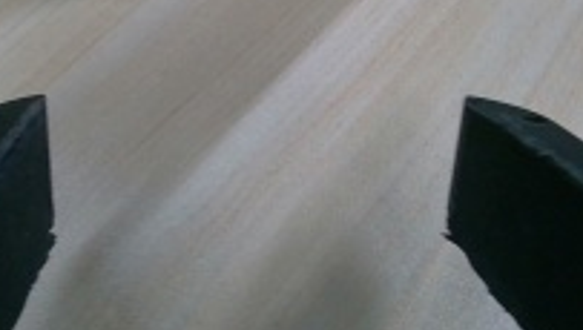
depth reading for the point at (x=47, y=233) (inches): 3.6
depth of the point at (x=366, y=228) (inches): 5.1
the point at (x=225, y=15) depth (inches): 5.7
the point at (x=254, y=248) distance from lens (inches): 4.9
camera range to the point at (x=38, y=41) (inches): 5.2
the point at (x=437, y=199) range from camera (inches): 5.3
